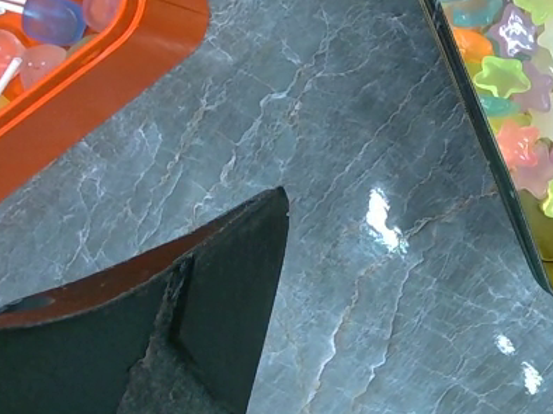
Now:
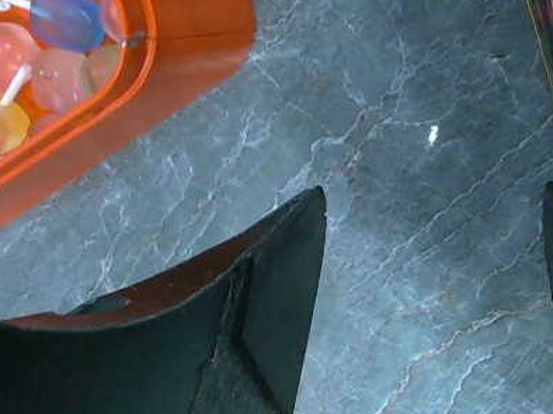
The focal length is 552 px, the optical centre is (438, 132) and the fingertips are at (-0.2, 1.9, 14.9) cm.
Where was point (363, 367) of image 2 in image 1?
[318, 289]
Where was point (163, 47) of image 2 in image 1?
[150, 2]
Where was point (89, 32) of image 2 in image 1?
[72, 28]
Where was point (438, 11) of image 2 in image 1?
out of view
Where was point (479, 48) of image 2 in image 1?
[382, 10]
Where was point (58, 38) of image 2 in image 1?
[45, 35]
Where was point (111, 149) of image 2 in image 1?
[88, 128]
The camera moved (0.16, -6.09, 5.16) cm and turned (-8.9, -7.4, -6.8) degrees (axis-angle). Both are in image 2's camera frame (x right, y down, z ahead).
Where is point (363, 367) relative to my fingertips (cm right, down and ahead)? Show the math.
Match in image 1: (318, 289)
Lens distortion: small
Without the rotation = (318, 289) rotated by (8.9, 7.4, 6.8) degrees = (382, 187)
Shift in y = 187 − 367 = -180 px
Pixels from centre = 187 − 132 = 55 px
Depth = (focal length × move down − pixels from centre × move ahead) ÷ shift = (552 × (-6.09) − 55 × 5.16) ÷ (-180) = (-3361.68 − 283.8) ÷ (-180) = -3645.48 ÷ (-180) = 20.3 cm
Right of the camera = (x − centre x) × depth ÷ focal length = (363 − 438) × 20.3 ÷ 552 = -2.8 cm
Down from the camera = (y − centre y) × depth ÷ focal length = (367 − 132) × 20.3 ÷ 552 = 8.6 cm
From the fingertips = (right, down, depth) − fingertips = (-2.8, 8.6, 20.3) − (-0.2, 1.9, 14.9) = (-2.6, 6.7, 5.4) cm
Between the fingers? no
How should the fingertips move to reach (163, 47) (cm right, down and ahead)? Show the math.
Match in image 1: (150, 2)
Lens distortion: small
Without the rotation = (150, 2) rotated by (8.9, 7.4, 6.8) degrees = (245, -112)
Shift in y = -112 − 47 = -159 px
Pixels from centre = -112 − 132 = -244 px
Depth = (focal length × move down − pixels from centre × move ahead) ÷ shift = (552 × (-6.09) − (-244) × 5.16) ÷ (-159) = (-3361.68 − (-1259.04)) ÷ (-159) = -2102.64 ÷ (-159) = 13.2 cm
Right of the camera = (x − centre x) × depth ÷ focal length = (163 − 438) × 13.2 ÷ 552 = -6.6 cm
Down from the camera = (y − centre y) × depth ÷ focal length = (47 − 132) × 13.2 ÷ 552 = -2.0 cm
From the fingertips = (right, down, depth) − fingertips = (-6.6, -2.0, 13.2) − (-0.2, 1.9, 14.9) = (-6.4, -3.9, -1.7) cm
Between the fingers? no
